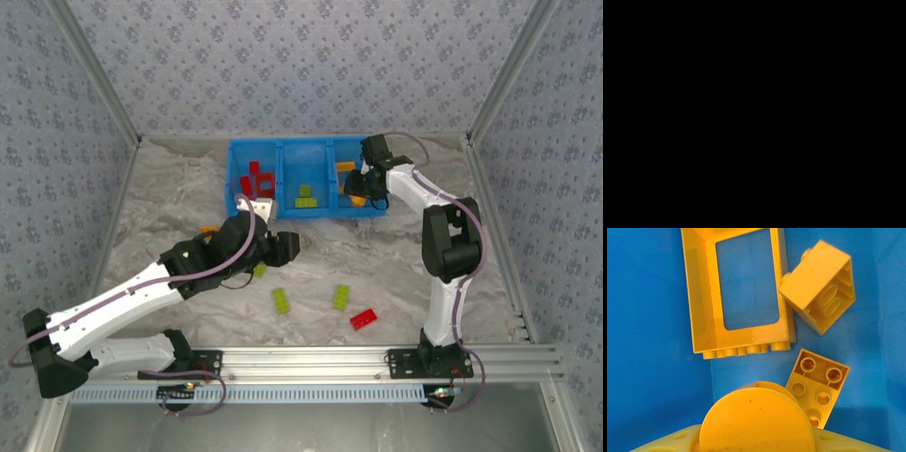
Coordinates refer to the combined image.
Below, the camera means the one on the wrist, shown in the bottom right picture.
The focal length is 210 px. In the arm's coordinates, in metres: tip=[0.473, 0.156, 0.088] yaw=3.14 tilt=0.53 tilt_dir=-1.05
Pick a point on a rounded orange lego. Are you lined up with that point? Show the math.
Rounded orange lego: at (756, 428)
Spot straight below the gripper: (756, 437)
Error right in the picture ≈ 0.009 m
Error up in the picture ≈ 0.014 m
Picture right, in the arm's axes = (cos(yaw), sin(yaw)) = (cos(3.14), sin(3.14)) = (-1.000, 0.002)
Picture up, in the arm's axes = (-sin(yaw), cos(yaw)) = (-0.002, -1.000)
Move = error right · picture right + error up · picture up = 0.009 · (-1.000, 0.002) + 0.014 · (-0.002, -1.000) = (-0.009, -0.014) m
Target = tip + move = (0.473, 0.156) + (-0.009, -0.014) = (0.464, 0.142) m
Length of the move = √((-0.009)² + (-0.014)²) = 0.017 m
Lined up (within 0.02 m)? 0.017 < 0.02, so yes
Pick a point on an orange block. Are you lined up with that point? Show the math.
Orange block: at (818, 287)
Spot straight below the gripper: (756, 437)
Error right in the picture ≈ 0.028 m
Error up in the picture ≈ 0.068 m
Picture right, in the arm's axes = (cos(yaw), sin(yaw)) = (cos(3.14), sin(3.14)) = (-1.000, 0.002)
Picture up, in the arm's axes = (-sin(yaw), cos(yaw)) = (-0.002, -1.000)
Move = error right · picture right + error up · picture up = 0.028 · (-1.000, 0.002) + 0.068 · (-0.002, -1.000) = (-0.028, -0.068) m
Target = tip + move = (0.473, 0.156) + (-0.028, -0.068) = (0.445, 0.088) m
Length of the move = √((-0.028)² + (-0.068)²) = 0.074 m
Lined up (within 0.02 m)? 0.074 ≥ 0.02, so no
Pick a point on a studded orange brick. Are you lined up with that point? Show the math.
Studded orange brick: at (818, 386)
Spot straight below the gripper: (756, 437)
Error right in the picture ≈ 0.027 m
Error up in the picture ≈ 0.018 m
Picture right, in the arm's axes = (cos(yaw), sin(yaw)) = (cos(3.14), sin(3.14)) = (-1.000, 0.002)
Picture up, in the arm's axes = (-sin(yaw), cos(yaw)) = (-0.002, -1.000)
Move = error right · picture right + error up · picture up = 0.027 · (-1.000, 0.002) + 0.018 · (-0.002, -1.000) = (-0.027, -0.018) m
Target = tip + move = (0.473, 0.156) + (-0.027, -0.018) = (0.446, 0.138) m
Length of the move = √((-0.027)² + (-0.018)²) = 0.032 m
Lined up (within 0.02 m)? 0.032 ≥ 0.02, so no
